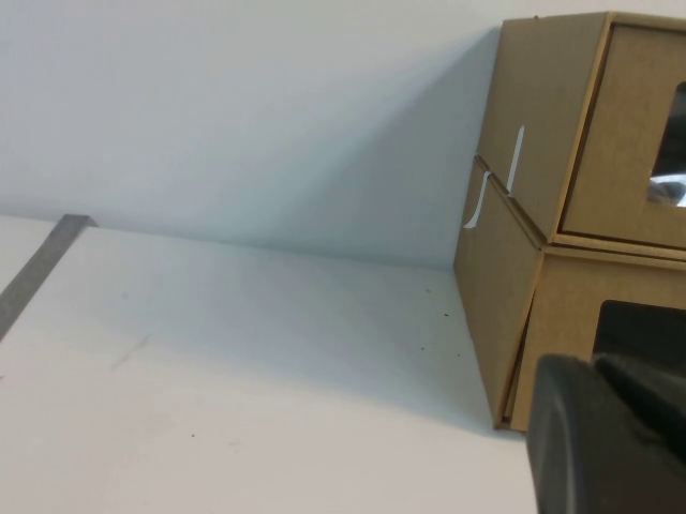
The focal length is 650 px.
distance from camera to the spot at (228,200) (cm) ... 75
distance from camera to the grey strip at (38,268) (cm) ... 65
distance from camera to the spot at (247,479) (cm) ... 40
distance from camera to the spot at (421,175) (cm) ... 73
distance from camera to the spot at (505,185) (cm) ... 56
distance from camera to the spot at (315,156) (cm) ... 73
